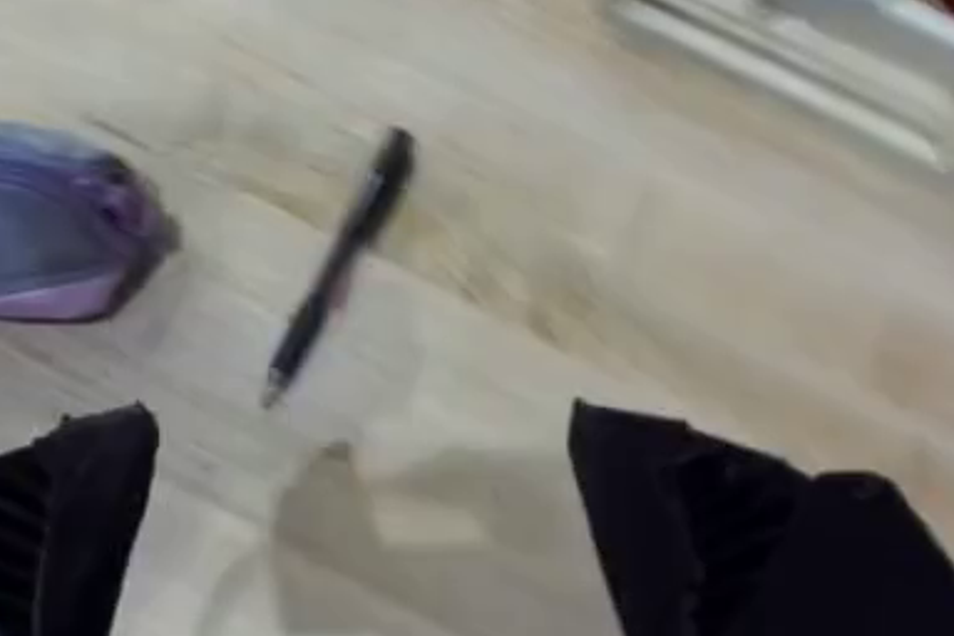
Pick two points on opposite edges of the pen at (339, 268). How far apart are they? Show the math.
Physical size ~ 14.3 cm
Edge pixels: (266, 408), (409, 138)
Size in the image = sqrt((409 - 266)**2 + (408 - 138)**2) = 306 px
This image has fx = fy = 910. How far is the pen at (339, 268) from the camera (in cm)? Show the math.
Distance = focal length * physical size / size in the image = 910 * 14.3 / 306 = 42.5 cm
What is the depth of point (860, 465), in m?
0.412
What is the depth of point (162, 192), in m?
0.434
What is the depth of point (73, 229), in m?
0.366
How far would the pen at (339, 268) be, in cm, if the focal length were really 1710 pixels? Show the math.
Distance = focal length * physical size / size in the image = 1710 * 14.3 / 306 = 79.9 cm
